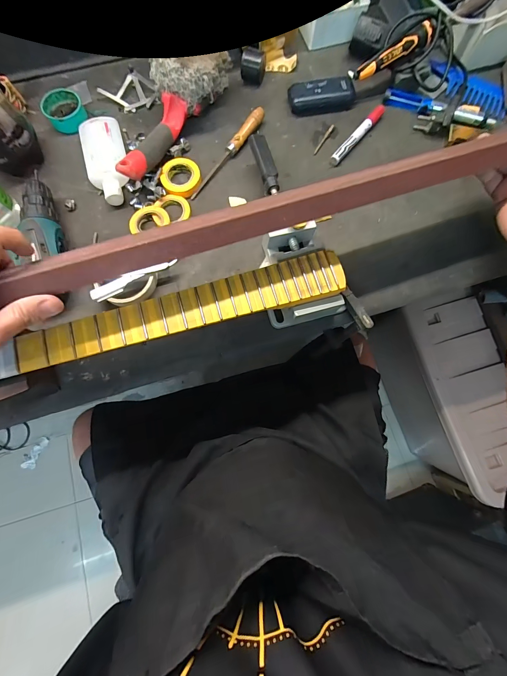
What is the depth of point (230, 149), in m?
0.449
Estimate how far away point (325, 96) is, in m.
0.470
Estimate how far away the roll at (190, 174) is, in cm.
44.1
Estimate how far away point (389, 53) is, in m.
0.445
